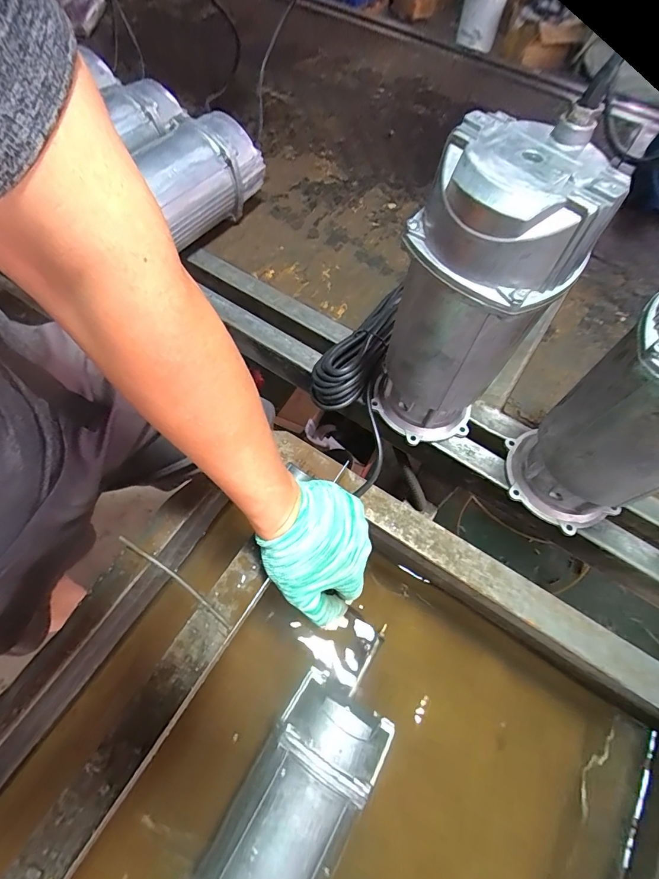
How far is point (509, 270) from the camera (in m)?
0.336
